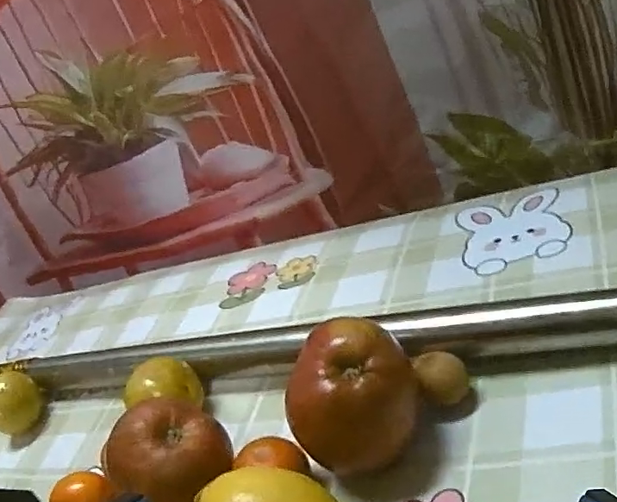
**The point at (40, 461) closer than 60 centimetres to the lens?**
Yes

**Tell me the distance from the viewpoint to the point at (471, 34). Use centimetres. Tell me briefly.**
It's about 60.0 centimetres away.

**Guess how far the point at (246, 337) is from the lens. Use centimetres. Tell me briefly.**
Maybe 39.4 centimetres.

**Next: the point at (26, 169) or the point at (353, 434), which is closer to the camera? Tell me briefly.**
It looks like the point at (353, 434) is nearer.

